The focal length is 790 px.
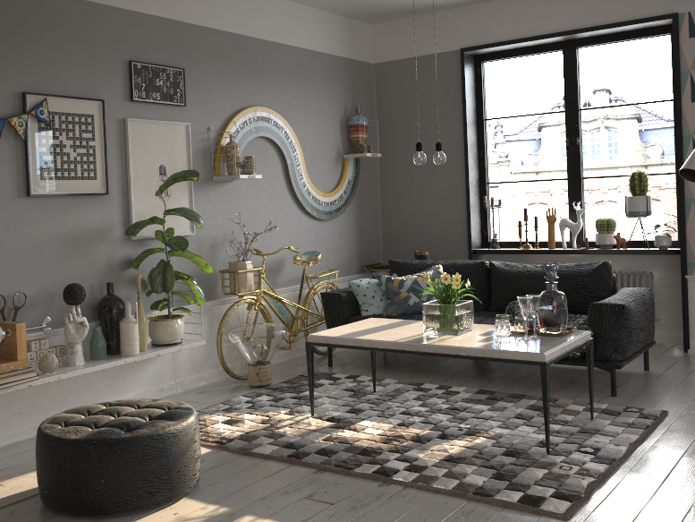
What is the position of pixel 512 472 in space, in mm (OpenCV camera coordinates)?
(744, 954, 3681)

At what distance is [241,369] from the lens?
6.10 metres

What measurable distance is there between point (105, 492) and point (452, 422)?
2.03 meters

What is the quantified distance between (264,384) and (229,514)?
7.44 feet

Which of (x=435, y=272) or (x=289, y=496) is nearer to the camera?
(x=289, y=496)

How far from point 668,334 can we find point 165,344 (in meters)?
4.12

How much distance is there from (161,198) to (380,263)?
2.84 meters

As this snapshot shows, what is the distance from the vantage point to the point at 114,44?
505 centimetres

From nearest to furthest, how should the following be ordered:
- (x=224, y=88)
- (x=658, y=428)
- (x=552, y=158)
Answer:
(x=658, y=428) → (x=224, y=88) → (x=552, y=158)

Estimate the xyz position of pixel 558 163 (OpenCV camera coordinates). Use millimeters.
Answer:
(10101, -4687, 38191)

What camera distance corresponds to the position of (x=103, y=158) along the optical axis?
4959mm

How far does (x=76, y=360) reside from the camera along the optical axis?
15.1 feet

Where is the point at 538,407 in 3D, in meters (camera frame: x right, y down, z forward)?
(1.13, 0.86, 4.79)

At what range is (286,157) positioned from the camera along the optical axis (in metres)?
6.50

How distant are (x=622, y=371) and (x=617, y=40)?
2758 mm

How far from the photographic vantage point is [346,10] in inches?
276

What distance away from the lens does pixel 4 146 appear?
4.41m

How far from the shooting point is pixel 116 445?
10.8 ft

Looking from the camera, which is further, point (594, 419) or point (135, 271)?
point (135, 271)

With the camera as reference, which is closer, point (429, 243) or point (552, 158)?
point (429, 243)

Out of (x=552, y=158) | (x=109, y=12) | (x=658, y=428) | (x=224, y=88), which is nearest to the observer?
(x=658, y=428)

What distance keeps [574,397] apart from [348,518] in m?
2.29

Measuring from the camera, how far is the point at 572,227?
682 cm
